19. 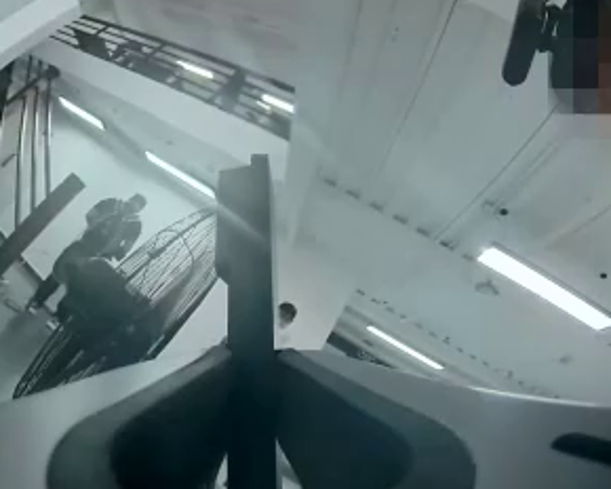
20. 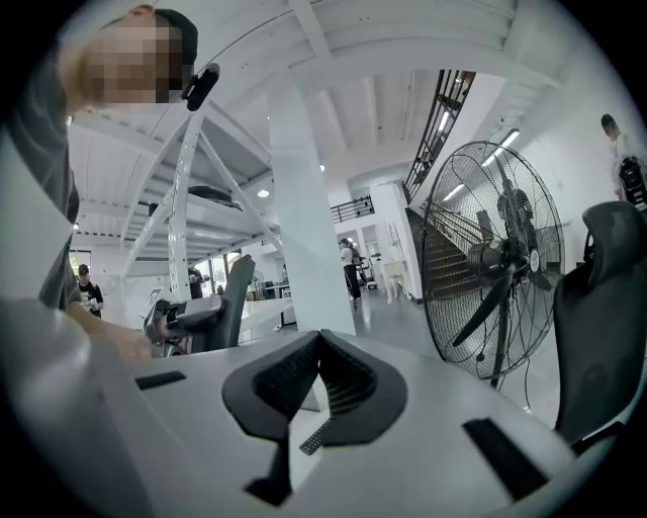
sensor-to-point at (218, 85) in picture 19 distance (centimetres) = 365
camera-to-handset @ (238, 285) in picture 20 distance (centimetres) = 21
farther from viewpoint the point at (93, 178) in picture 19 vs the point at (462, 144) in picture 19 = point at (93, 178) in picture 19
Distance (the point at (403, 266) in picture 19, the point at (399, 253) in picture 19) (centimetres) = 23
